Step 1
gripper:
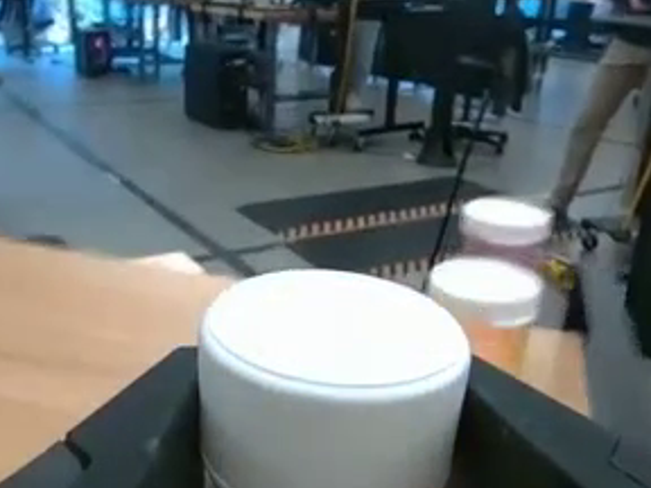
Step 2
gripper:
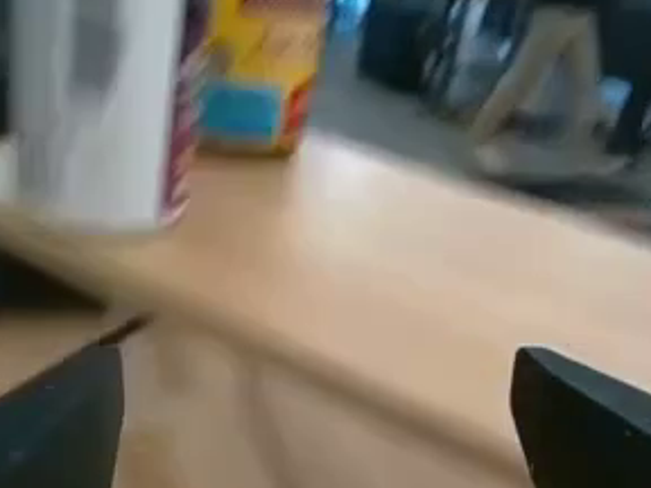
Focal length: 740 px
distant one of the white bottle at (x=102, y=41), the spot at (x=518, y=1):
the spot at (x=518, y=1)
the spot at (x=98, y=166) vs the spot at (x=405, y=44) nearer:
the spot at (x=98, y=166)
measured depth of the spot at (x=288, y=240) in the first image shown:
310 cm
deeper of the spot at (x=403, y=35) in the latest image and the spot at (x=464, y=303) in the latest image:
the spot at (x=403, y=35) in the latest image
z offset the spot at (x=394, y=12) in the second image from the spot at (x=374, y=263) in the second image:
464 cm
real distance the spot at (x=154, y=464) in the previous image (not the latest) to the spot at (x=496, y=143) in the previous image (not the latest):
487 cm
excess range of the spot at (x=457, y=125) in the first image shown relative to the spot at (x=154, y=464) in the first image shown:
473 cm
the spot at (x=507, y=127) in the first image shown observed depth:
521 cm
